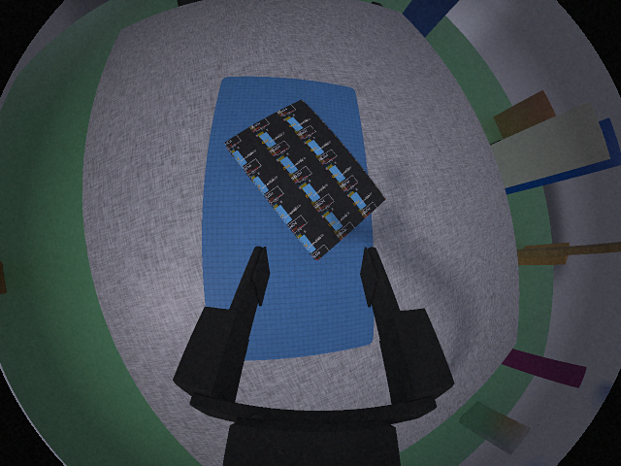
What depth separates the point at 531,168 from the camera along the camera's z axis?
0.758 metres

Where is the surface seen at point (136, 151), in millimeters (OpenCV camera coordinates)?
(-329, -153, 282)

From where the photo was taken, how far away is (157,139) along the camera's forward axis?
29.4 centimetres

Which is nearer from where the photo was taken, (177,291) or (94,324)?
(177,291)

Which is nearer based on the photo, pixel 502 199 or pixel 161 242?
pixel 161 242

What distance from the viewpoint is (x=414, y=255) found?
1.278ft

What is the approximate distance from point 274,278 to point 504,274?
722 mm

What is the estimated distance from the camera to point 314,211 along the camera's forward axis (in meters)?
0.330

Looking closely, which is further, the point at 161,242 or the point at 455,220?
the point at 455,220

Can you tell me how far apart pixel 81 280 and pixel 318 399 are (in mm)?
1381

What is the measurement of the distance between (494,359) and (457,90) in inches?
39.31

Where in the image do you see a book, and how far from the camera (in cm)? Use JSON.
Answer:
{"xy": [306, 176], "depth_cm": 33.2}

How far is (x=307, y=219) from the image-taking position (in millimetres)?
326

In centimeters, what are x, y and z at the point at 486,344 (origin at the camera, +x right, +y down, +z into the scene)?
(57.2, 36.1, 44.6)

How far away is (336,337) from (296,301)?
0.327 feet

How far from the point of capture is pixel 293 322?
0.323 metres

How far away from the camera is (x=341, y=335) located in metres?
0.339

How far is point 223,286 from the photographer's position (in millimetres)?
303
